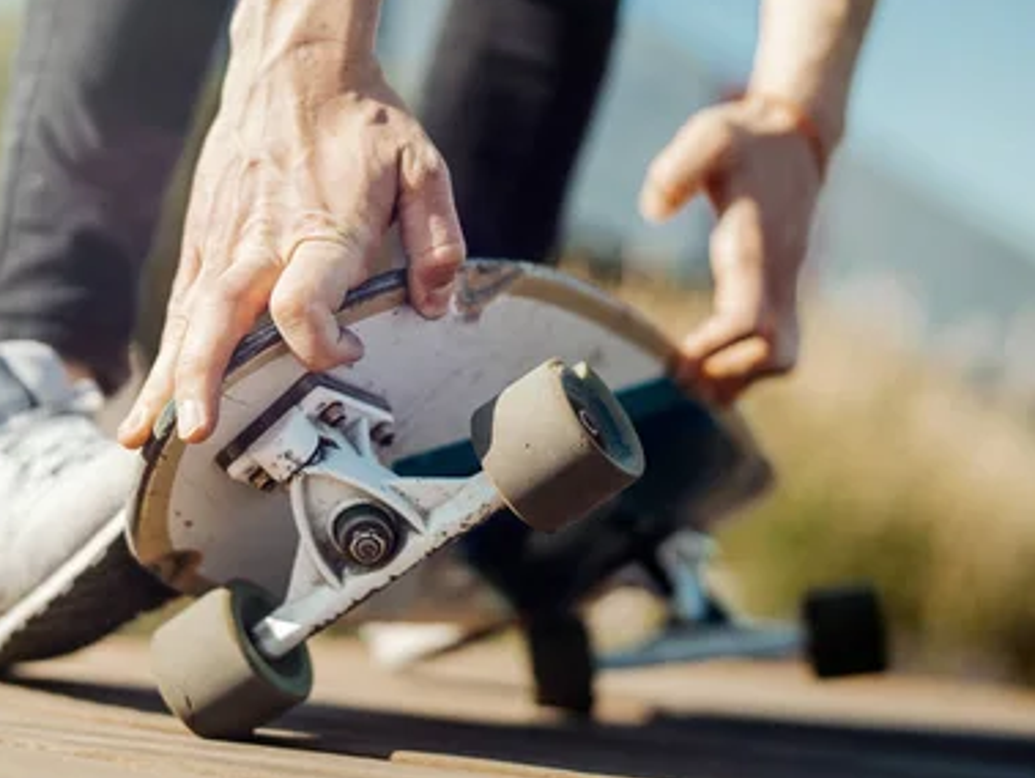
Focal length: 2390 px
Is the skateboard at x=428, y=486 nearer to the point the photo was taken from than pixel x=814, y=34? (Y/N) Y.
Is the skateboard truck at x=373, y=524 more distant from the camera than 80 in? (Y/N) N.
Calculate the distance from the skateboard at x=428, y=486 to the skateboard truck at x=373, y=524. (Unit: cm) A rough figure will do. 3
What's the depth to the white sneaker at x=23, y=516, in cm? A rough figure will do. 108
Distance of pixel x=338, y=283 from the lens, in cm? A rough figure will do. 96
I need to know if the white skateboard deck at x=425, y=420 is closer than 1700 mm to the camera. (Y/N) Y.
